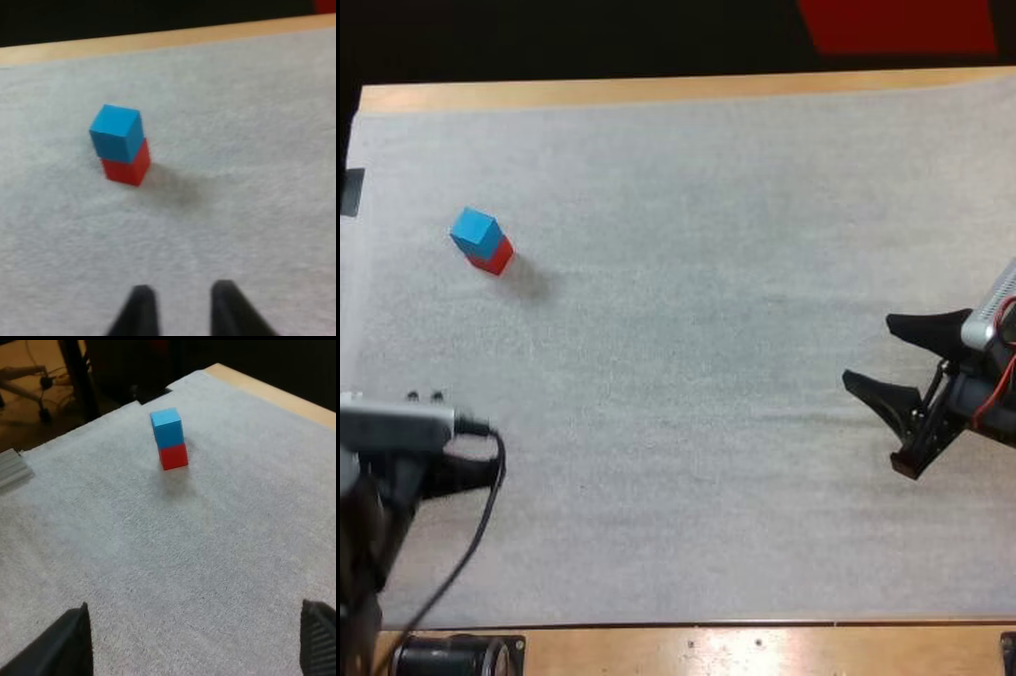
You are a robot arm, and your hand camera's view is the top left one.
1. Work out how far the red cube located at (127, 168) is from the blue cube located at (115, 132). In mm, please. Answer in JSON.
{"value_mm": 49}
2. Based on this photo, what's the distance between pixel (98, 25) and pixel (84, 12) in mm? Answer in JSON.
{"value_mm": 37}
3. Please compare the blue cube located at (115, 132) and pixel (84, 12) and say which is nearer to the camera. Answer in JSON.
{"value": "blue cube located at (115, 132)"}
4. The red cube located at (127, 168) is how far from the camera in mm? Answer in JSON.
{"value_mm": 464}
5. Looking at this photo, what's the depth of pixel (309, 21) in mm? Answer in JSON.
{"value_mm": 666}
